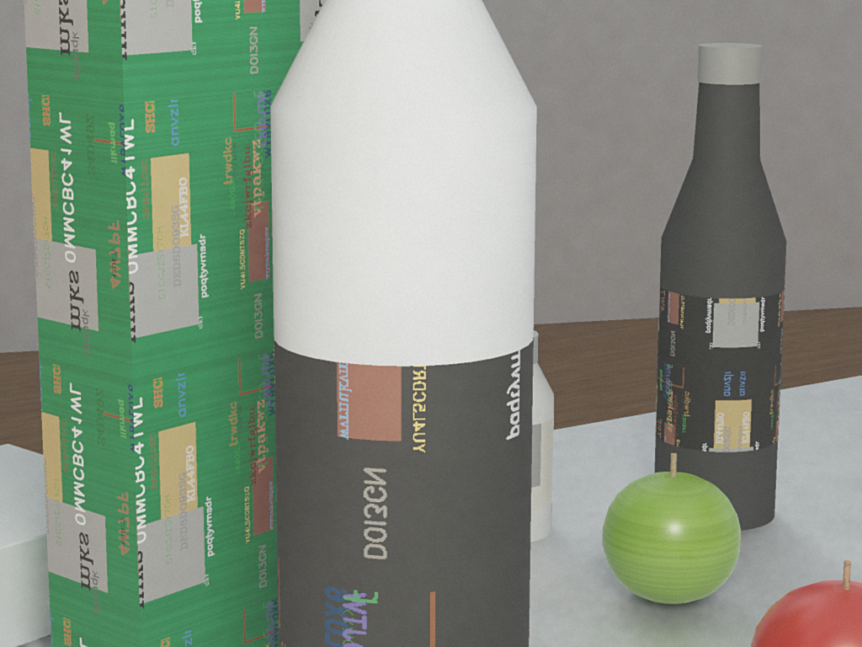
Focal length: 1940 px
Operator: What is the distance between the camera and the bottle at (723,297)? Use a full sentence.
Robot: The distance from the camera to the bottle at (723,297) is 91.3 cm.
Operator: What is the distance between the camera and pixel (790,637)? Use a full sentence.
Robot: The distance from the camera to pixel (790,637) is 67.4 cm.
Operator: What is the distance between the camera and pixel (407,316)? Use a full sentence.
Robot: The distance from the camera to pixel (407,316) is 61.2 cm.
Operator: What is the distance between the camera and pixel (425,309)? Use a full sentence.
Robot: The distance from the camera to pixel (425,309) is 61.2 cm.
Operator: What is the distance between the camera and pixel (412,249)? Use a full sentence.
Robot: The distance from the camera to pixel (412,249) is 60.7 cm.
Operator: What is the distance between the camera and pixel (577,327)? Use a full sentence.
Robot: The distance from the camera to pixel (577,327) is 436.9 cm.
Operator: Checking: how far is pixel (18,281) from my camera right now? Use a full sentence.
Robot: From the lens, pixel (18,281) is about 409.3 cm away.
